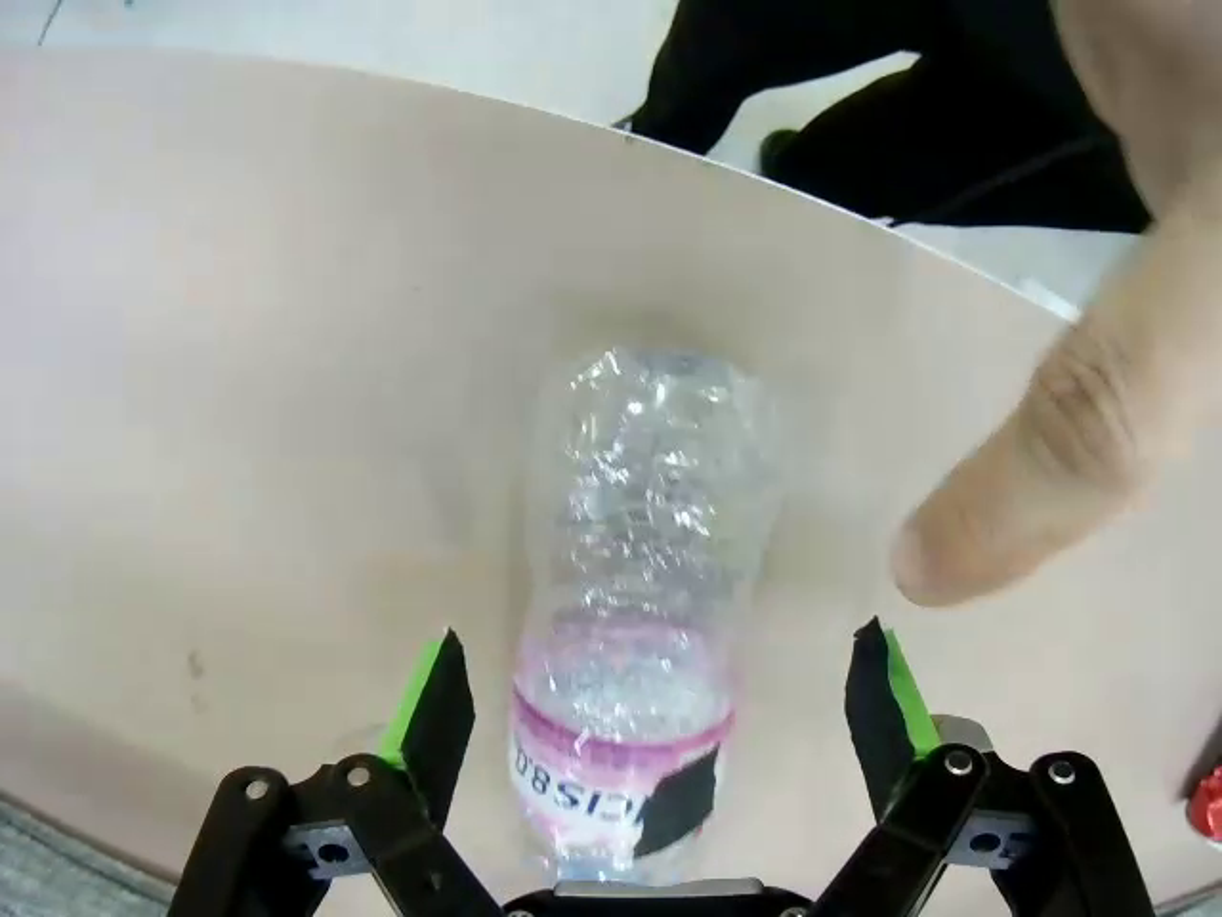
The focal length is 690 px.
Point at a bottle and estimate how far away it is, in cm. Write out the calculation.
Position in the image: (652, 511)
Edges: (531, 608), (729, 624)
Size in pixels = √((729 - 531)² + (624 - 608)²) = 199 px
True size ≈ 4.1 cm
Distance = focal length × true size / size in pixels = 690 × 4.1 / 199 = 14.2 cm
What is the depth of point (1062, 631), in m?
0.199
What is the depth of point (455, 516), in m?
0.169
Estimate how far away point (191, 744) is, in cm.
17.8
